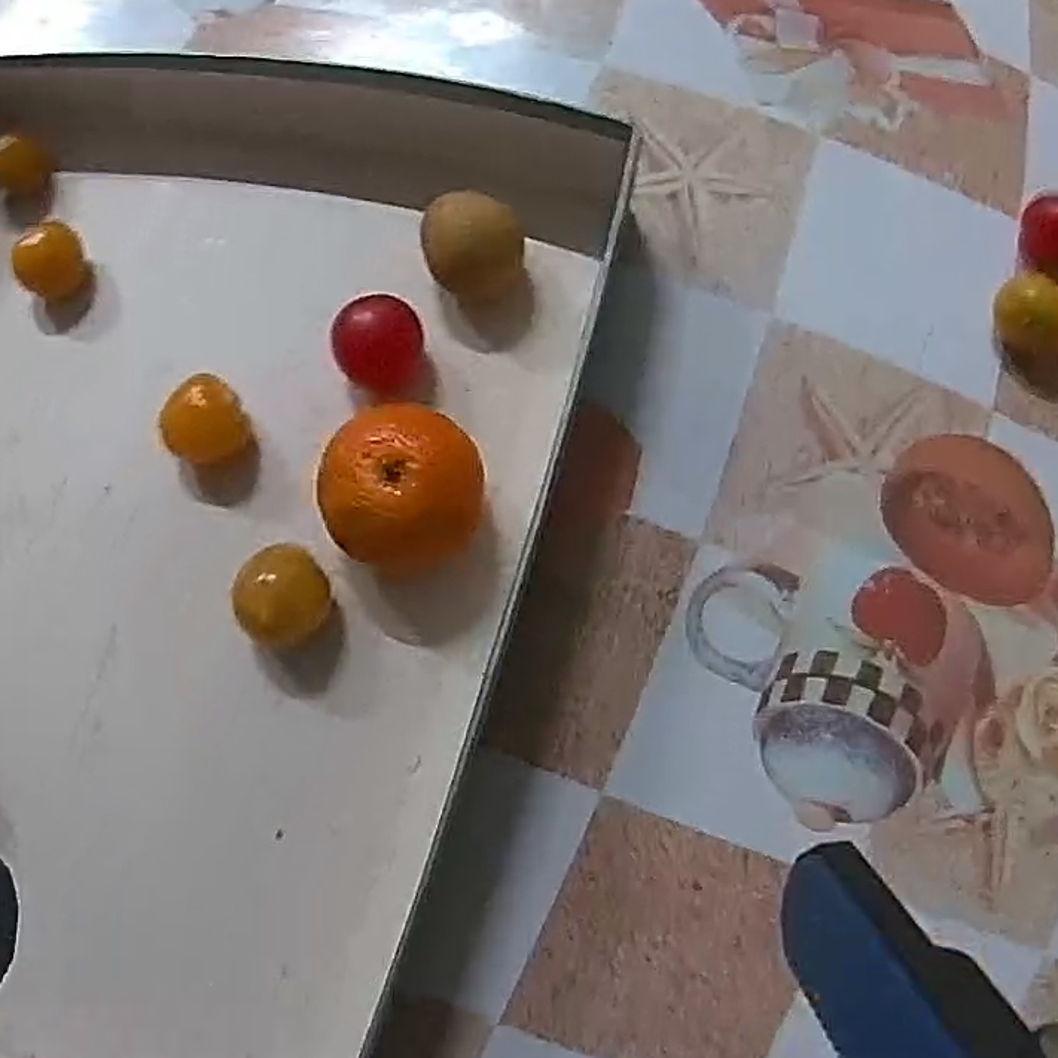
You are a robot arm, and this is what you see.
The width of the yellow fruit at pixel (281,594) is 2 cm.
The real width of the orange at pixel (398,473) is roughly 4 cm.
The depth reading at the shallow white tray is 21 cm.
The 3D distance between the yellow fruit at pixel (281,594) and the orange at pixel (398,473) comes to 4 cm.
